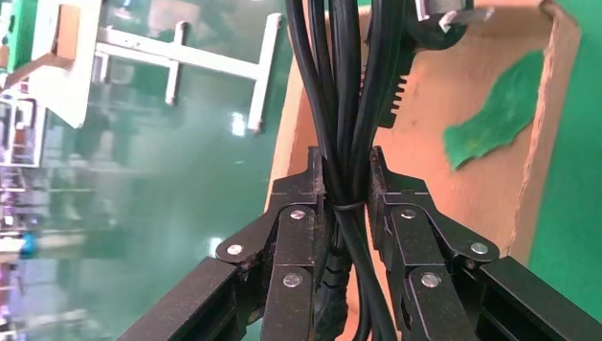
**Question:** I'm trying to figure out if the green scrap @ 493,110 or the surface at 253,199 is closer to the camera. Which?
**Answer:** The green scrap @ 493,110 is closest.

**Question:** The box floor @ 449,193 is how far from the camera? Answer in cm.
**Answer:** About 27 centimeters from the camera.

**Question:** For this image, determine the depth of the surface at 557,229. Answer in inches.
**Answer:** 9 inches, roughly.

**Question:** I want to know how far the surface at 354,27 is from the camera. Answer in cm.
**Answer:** Roughly 13 centimeters from the viewpoint.

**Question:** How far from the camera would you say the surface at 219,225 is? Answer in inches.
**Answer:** Estimated at 20 inches.

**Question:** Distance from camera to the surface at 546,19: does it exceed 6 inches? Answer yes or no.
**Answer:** yes

